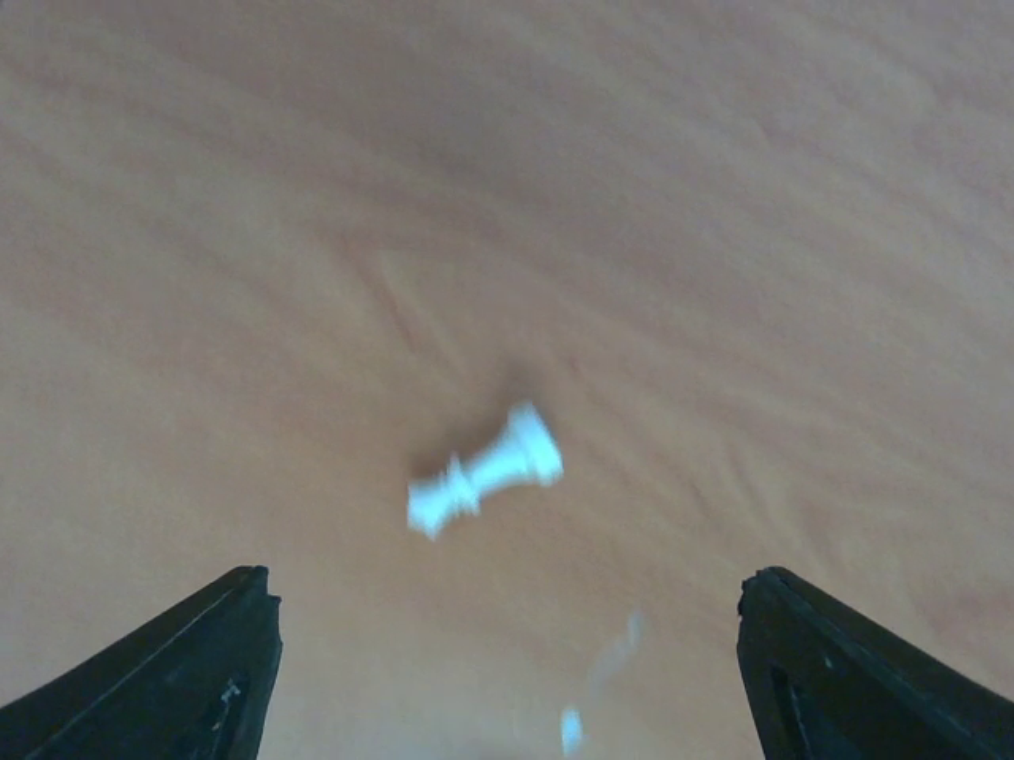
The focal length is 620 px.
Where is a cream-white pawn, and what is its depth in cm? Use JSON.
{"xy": [523, 458], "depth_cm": 16.8}
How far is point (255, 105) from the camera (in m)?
0.163
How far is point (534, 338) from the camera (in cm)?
17.1
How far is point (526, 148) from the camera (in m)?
0.173
